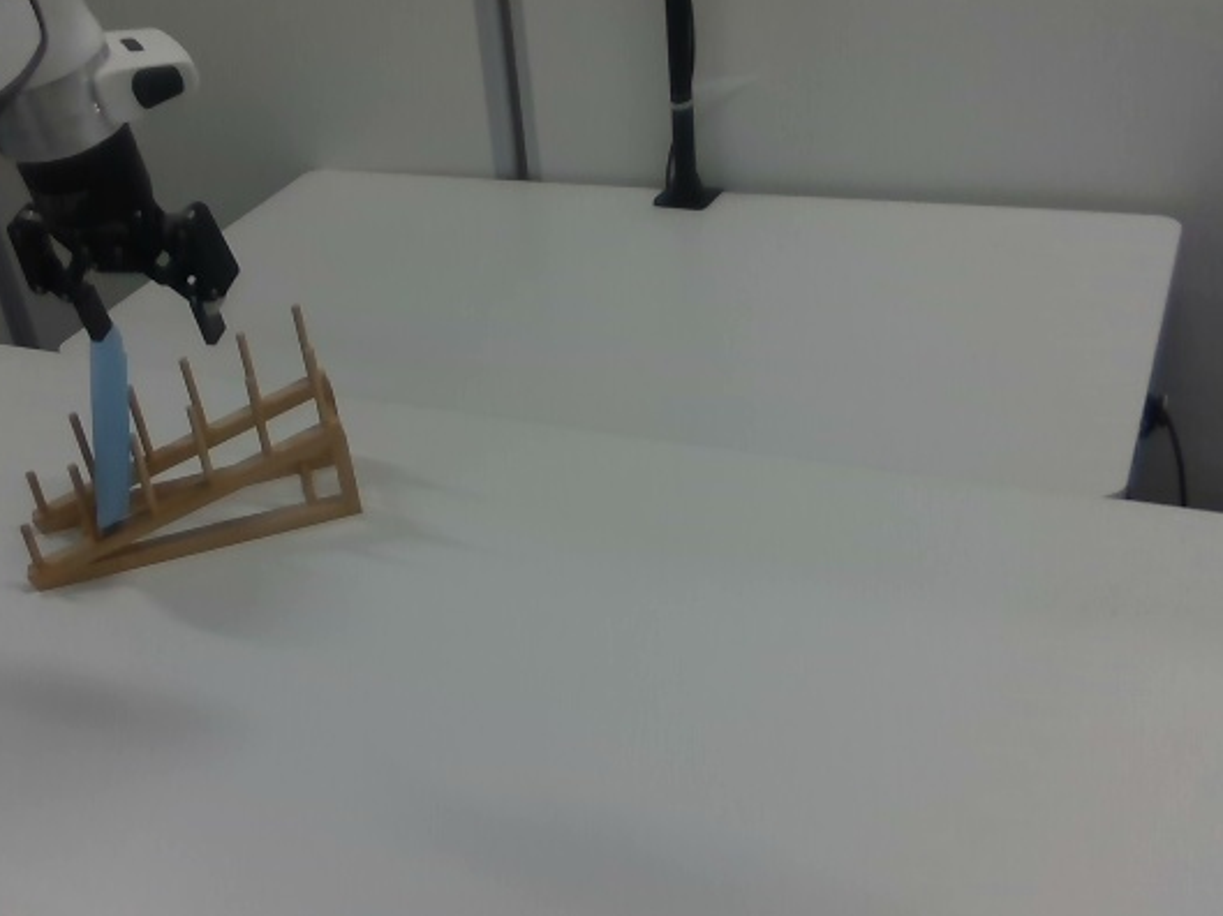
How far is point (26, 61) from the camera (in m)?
0.773
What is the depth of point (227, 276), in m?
0.949
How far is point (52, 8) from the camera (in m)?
0.808
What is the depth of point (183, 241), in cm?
91.8
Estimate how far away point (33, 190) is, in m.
0.891
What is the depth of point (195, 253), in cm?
92.3
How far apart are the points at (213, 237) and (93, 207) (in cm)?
8.2
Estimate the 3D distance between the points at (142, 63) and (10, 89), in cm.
11.6
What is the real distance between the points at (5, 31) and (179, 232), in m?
0.185
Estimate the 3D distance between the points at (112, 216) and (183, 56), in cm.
11.0
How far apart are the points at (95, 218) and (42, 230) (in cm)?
7.9
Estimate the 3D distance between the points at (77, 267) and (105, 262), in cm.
2.0
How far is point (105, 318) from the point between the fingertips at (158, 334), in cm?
4.5
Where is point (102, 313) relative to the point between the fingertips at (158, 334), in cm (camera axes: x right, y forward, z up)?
-4.2, 0.9, 1.6
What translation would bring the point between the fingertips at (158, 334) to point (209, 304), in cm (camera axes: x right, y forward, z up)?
4.5, -4.5, 1.6
